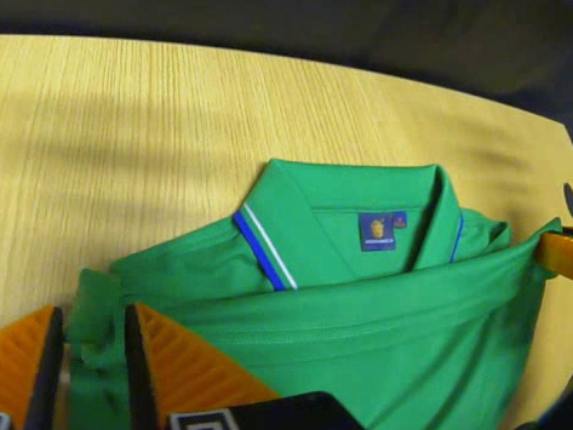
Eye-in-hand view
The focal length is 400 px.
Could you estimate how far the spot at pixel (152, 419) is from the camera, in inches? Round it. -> 3
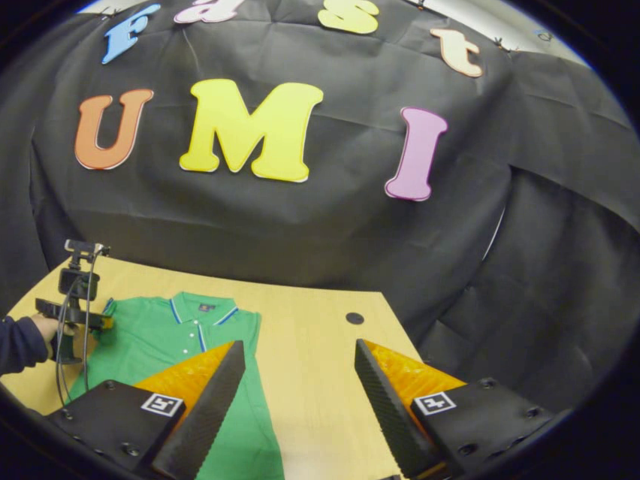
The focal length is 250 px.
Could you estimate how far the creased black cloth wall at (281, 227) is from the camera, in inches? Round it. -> 27
